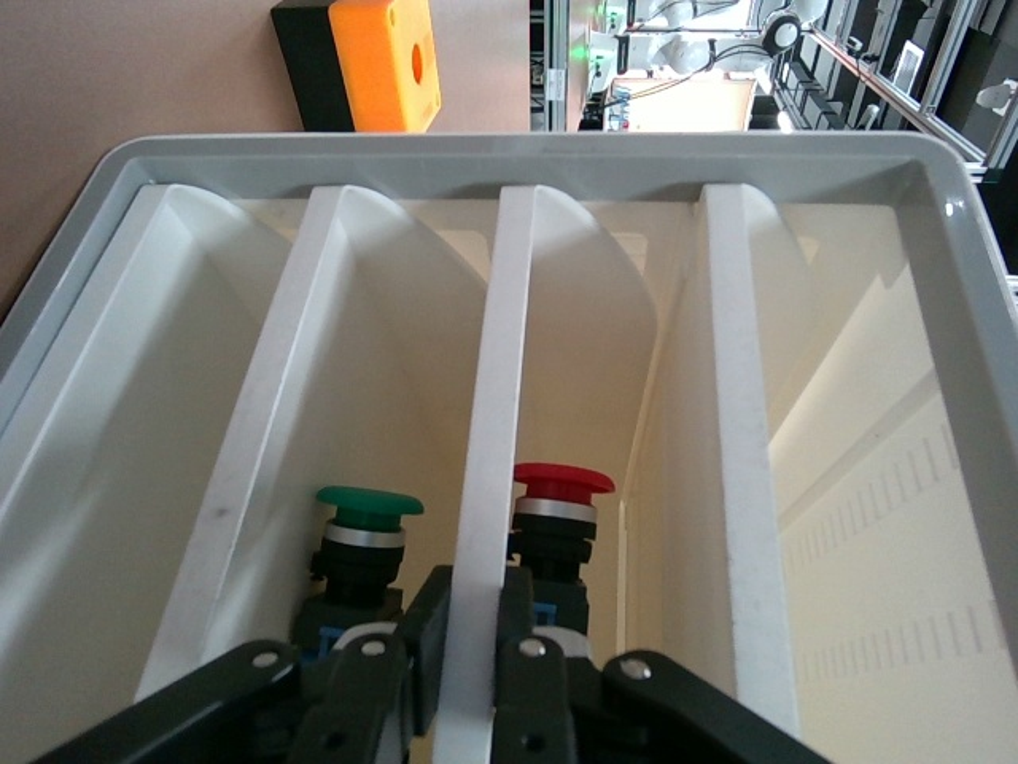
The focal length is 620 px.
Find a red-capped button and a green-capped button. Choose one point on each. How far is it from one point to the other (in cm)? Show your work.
Red-capped button: at (549, 481), depth ≈ 21.9 cm
Green-capped button: at (361, 508), depth ≈ 21.2 cm
Offset in the image plane ≈ 6.5 cm
Depth offset = 21.9 - 21.2 = 0.7 cm
Total distance = √(offset in the image plane² + depth offset²) = √(6.5² + 0.7²) = 6.5 cm
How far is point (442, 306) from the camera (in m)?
0.26
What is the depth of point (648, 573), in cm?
30.1
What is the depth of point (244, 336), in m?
0.27
